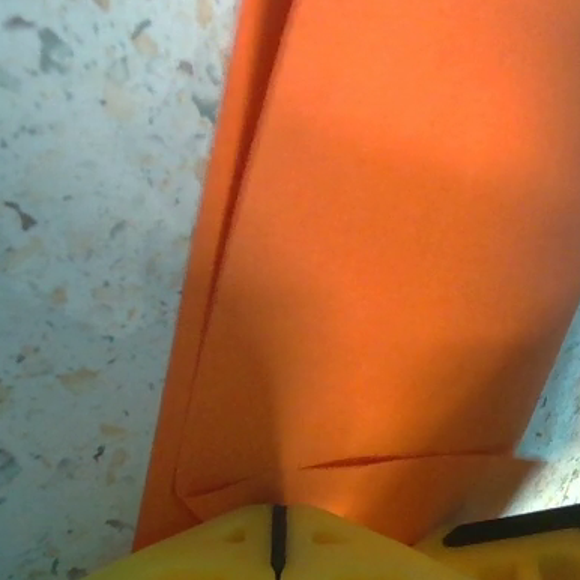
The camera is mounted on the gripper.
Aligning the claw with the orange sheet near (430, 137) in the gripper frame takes 2 cm to the right and 6 cm up.
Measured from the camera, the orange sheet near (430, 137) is 8 cm away.
